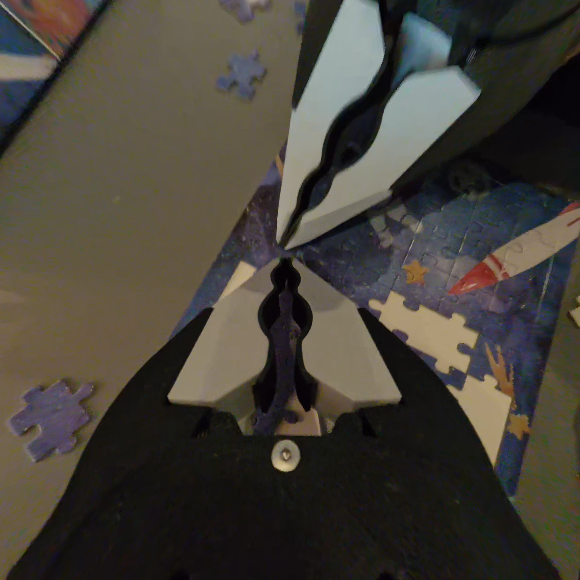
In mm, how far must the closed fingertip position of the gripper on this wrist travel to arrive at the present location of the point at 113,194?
120

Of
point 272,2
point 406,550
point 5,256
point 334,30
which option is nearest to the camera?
point 406,550

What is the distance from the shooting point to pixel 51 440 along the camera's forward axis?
4.91 inches

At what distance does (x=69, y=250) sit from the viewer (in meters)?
0.145

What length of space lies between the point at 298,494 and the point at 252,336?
4.7cm

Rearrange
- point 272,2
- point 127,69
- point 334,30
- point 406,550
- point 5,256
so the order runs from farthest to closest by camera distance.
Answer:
point 272,2 → point 127,69 → point 5,256 → point 334,30 → point 406,550

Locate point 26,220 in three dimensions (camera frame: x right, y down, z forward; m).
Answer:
(-0.158, -0.042, 0.146)

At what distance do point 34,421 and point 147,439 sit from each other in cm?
12.5

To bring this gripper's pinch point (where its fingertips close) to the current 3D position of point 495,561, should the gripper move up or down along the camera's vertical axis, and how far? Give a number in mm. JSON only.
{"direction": "down", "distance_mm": 57}

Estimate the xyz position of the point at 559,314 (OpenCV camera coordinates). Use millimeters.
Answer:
(178, 16, 161)

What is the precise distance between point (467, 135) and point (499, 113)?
10 mm

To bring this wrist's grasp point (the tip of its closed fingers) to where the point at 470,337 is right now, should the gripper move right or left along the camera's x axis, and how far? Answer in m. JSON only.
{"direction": "right", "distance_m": 0.114}

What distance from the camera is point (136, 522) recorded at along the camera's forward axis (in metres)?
0.042

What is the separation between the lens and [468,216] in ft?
0.555

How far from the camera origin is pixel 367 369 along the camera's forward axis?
73mm

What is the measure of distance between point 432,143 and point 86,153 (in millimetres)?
199

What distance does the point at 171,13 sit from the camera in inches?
7.16

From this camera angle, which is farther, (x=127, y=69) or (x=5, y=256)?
(x=127, y=69)

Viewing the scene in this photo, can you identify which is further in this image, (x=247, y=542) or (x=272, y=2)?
(x=272, y=2)

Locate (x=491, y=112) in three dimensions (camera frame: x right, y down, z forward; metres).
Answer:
(0.073, -0.064, 0.088)

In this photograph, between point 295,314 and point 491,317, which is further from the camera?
point 491,317

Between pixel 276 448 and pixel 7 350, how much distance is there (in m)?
0.170

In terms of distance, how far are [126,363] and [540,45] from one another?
21.6 centimetres

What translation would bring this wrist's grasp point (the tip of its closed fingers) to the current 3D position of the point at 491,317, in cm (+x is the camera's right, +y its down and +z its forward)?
(13.0, 3.2, 0.4)

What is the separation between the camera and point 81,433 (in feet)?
0.416

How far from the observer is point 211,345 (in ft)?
0.266

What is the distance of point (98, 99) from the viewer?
164mm
